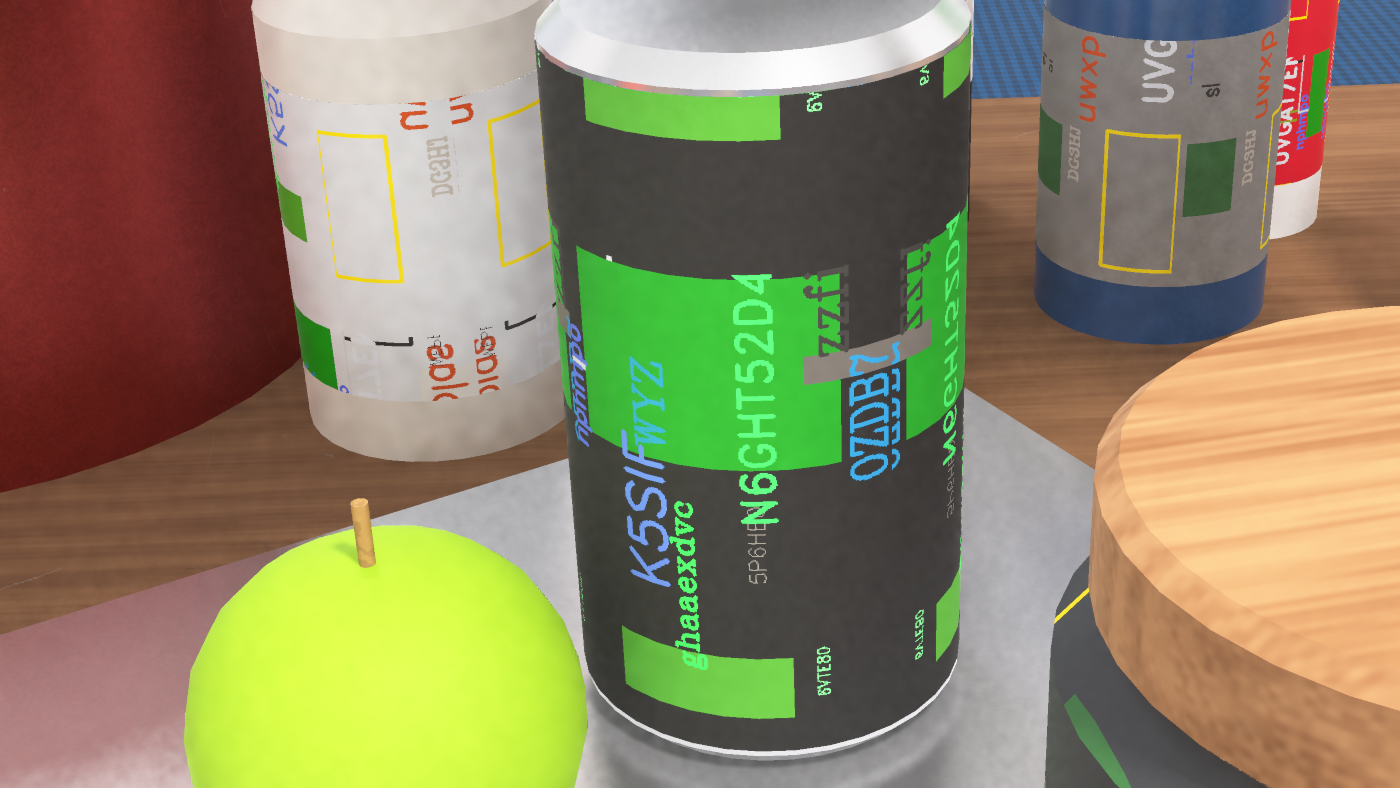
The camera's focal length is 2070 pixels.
Query: What distance separates the can at 762,357 from the camera? In millimeters, please. Format: JSON
Result: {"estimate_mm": 305}
Query: Work out how far the can at 762,357 is from pixel 1395,333. In millimeters, please. Format: JSON
Result: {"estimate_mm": 121}
Query: Give me the direct distance from pixel 999,338 to pixel 529,197. In millimeters, please. Format: JSON
Result: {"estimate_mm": 126}
Query: Give me the depth of pixel 358,198. In millimeters, please. Format: JSON
Result: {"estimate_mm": 429}
Query: Work out how far pixel 40,235 is from pixel 331,66. In millimeters, please. Format: JSON
Result: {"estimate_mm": 73}
Query: what is distance between pixel 358,198 and pixel 43,688
In millimeters, please. Format: JSON
Result: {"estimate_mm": 119}
Query: distance camera pixel 331,66
In millimeters, please. Format: JSON
Result: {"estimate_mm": 417}
Query: Camera-to-pixel 1395,333 range? In millimeters, please. Format: JSON
Result: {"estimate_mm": 199}
